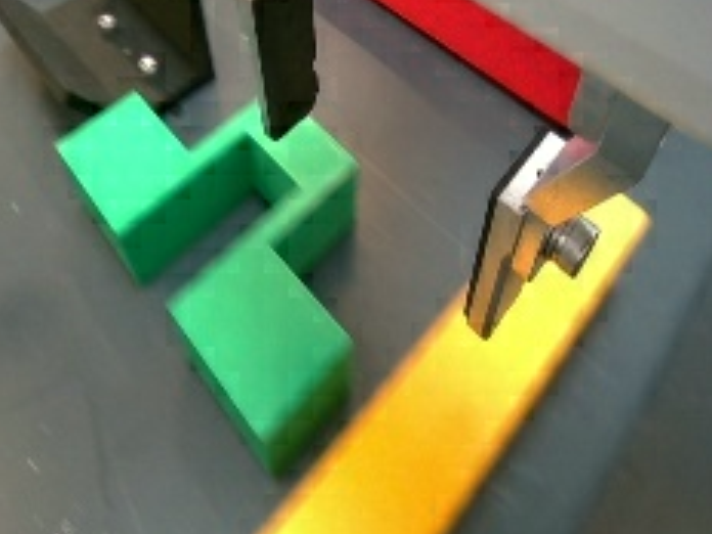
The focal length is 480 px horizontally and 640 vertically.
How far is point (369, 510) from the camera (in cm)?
15.2
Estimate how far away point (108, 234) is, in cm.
23.2
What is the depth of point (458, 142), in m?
0.279
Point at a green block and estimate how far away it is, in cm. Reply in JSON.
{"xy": [271, 354], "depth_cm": 18.3}
